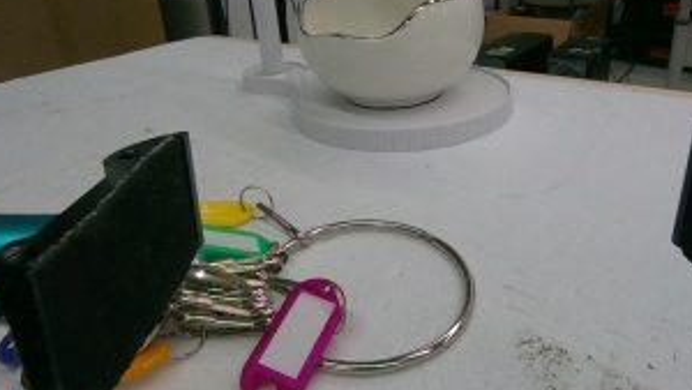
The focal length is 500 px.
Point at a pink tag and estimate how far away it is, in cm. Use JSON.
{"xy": [282, 363], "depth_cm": 16.0}
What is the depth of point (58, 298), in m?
0.057
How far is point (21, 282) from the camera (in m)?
0.053
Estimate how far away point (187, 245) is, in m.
0.090
